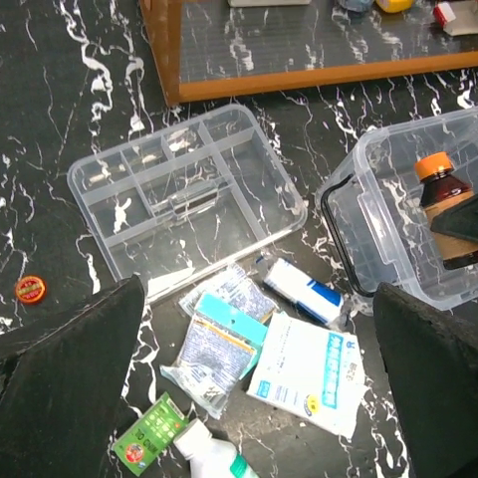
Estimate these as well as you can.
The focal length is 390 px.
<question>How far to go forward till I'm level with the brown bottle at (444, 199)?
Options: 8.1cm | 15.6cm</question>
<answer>15.6cm</answer>
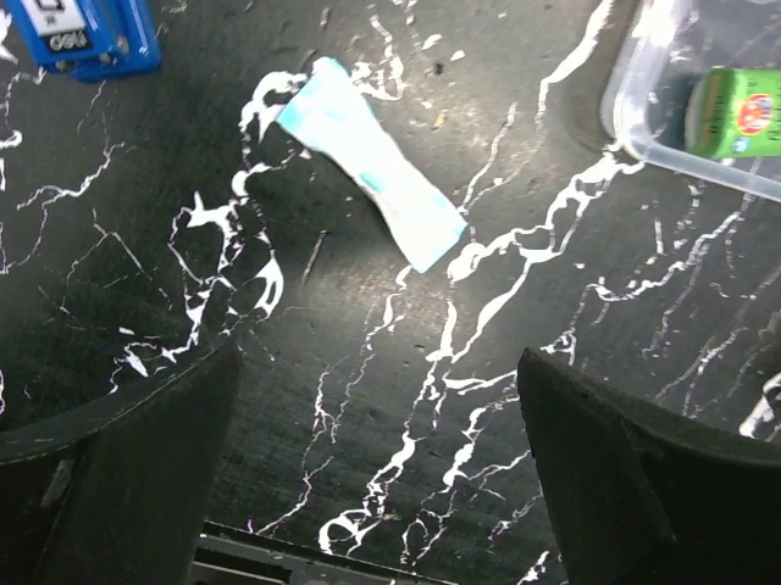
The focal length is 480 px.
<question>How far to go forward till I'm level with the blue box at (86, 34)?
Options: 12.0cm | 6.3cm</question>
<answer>6.3cm</answer>
